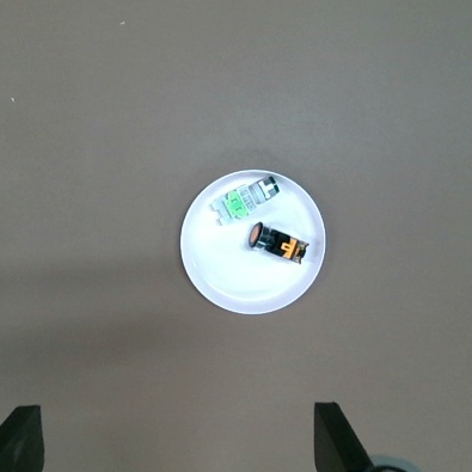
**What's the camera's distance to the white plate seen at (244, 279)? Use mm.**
Roughly 606 mm from the viewpoint.

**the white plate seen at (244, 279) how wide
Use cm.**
That'd be about 18.3 cm.

